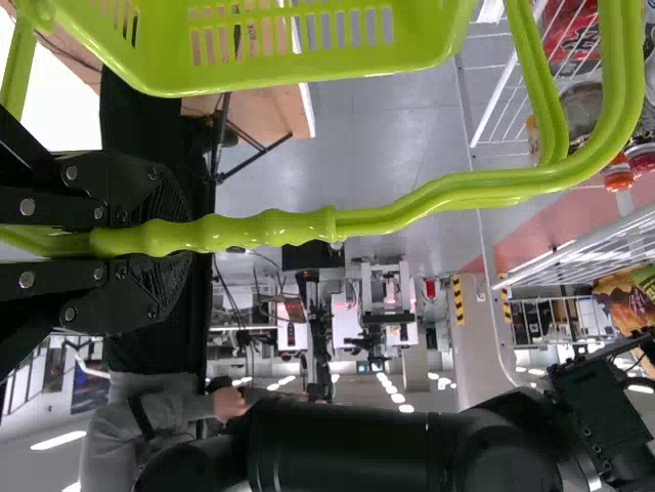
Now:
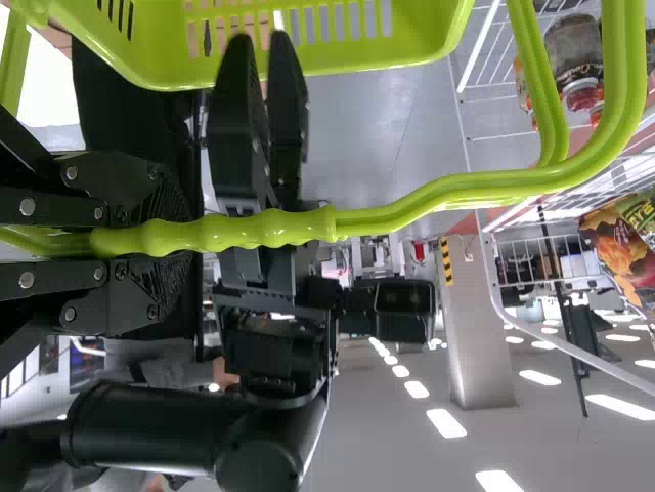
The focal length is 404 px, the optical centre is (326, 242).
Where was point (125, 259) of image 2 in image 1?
on the gripper
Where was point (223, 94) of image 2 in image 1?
moved
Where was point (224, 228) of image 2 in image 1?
moved
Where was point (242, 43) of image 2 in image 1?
moved
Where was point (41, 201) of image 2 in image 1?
on the gripper
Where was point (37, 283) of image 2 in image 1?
on the gripper
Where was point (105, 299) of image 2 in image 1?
on the gripper
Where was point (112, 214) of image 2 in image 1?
on the gripper
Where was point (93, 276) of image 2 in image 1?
on the gripper
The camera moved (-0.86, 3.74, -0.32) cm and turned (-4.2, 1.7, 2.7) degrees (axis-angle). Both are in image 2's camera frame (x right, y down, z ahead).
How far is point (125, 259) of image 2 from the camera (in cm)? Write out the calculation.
Same point in image 1: it moves with the camera, so can't triangulate
Depth ≈ 15.6 cm
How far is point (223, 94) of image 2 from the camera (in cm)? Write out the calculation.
Same point in image 1: it moved, so can't triangulate
Depth ≈ 16.1 cm
